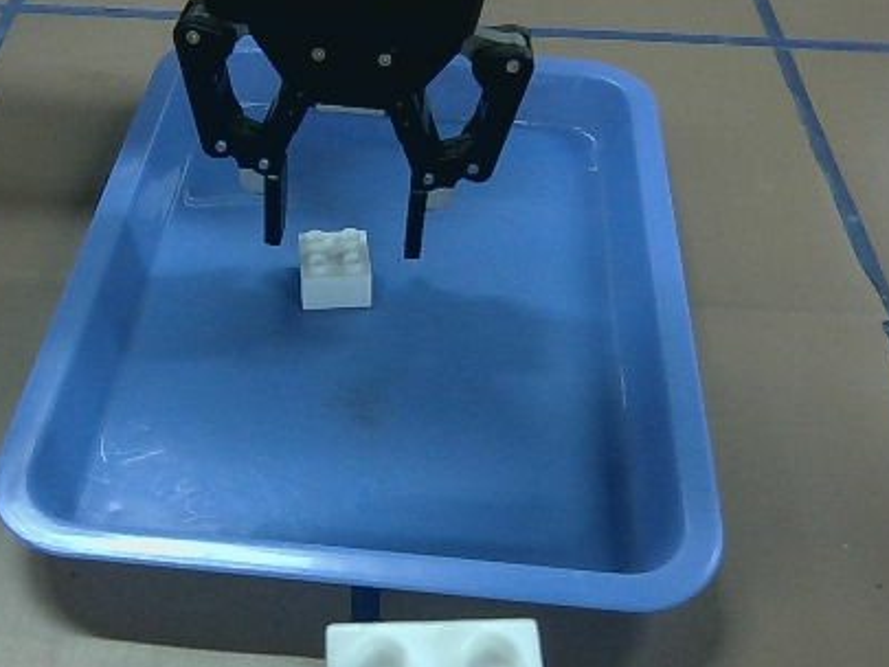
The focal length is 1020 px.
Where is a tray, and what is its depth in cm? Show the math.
Pixel: (484, 435)
Edge pixels: (68, 285), (693, 345)
Span in the image = sqrt((693 - 68)^2 + (345 - 285)^2) = 628 px
Actual span ≈ 26.3 cm
Depth = focal length * actual span / span in the image = 1020 * 26.3 / 628 = 42.7 cm
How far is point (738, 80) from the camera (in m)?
0.602
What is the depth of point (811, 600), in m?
0.373
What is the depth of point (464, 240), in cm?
50.2
